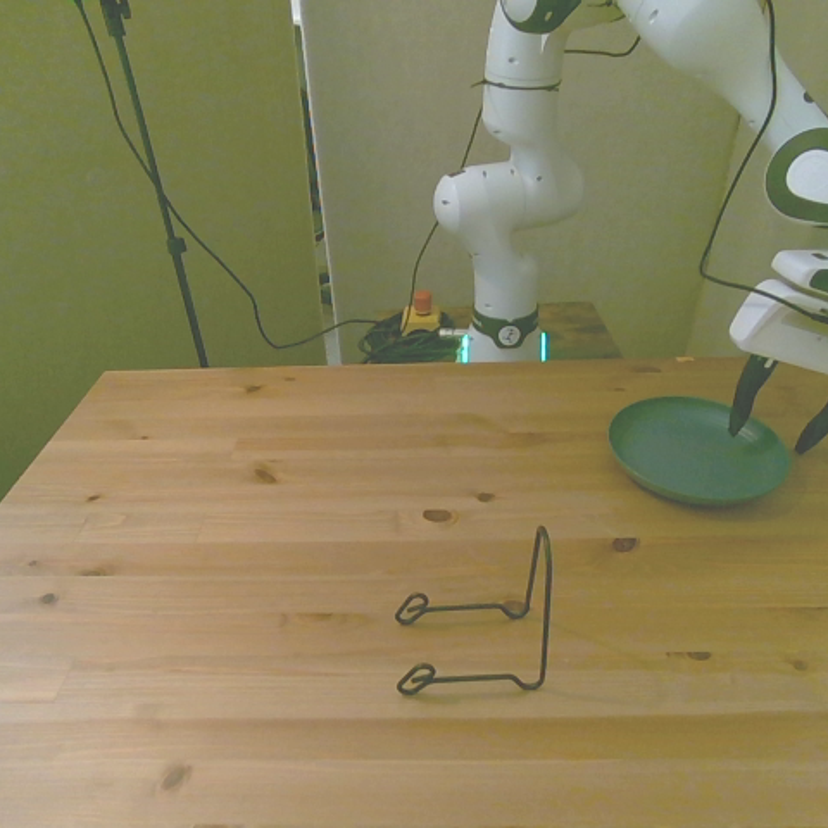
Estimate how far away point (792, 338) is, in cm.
68.6
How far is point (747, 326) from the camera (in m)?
0.682
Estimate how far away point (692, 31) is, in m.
0.693
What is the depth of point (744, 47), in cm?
71.4
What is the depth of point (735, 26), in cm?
69.0
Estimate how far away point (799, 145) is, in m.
0.646
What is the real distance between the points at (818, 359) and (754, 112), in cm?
29.8
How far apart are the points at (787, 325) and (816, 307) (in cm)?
3.0
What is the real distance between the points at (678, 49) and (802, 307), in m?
0.306
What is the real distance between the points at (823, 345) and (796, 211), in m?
0.140
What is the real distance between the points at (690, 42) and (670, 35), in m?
0.023
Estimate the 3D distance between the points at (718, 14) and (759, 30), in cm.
6.3
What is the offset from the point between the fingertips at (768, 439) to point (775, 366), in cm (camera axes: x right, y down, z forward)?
-2.2, -7.9, -5.3
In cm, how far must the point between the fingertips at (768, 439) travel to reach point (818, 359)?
10.9
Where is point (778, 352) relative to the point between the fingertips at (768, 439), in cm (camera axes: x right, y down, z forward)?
-2.6, -9.2, -6.8
